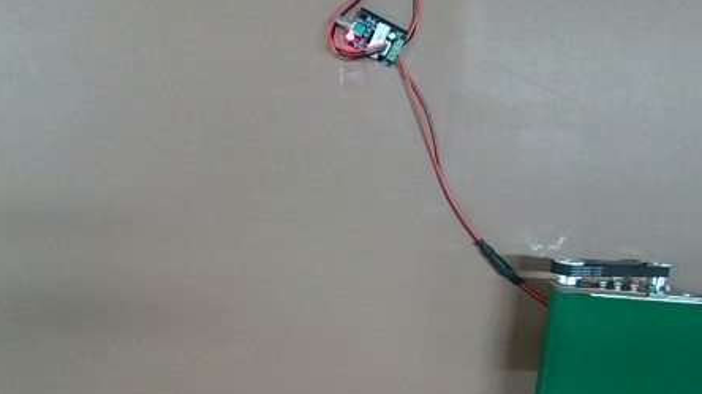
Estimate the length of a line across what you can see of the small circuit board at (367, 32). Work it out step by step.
True span: about 5.0 cm
Edge pixels: (350, 23), (399, 49)
Span in pixels = sqrt((399 - 350)^2 + (49 - 23)^2) = 55 px
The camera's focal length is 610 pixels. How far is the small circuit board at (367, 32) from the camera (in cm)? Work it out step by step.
Depth = focal length * true span / span in pixels = 610 * 5.0 / 55 = 55.5 cm
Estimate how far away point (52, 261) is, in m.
0.590
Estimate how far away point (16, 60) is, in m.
0.560
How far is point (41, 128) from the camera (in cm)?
57.0
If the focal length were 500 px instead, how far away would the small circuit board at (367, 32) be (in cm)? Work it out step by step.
Depth = focal length * true span / span in pixels = 500 * 5.0 / 55 = 45.5 cm
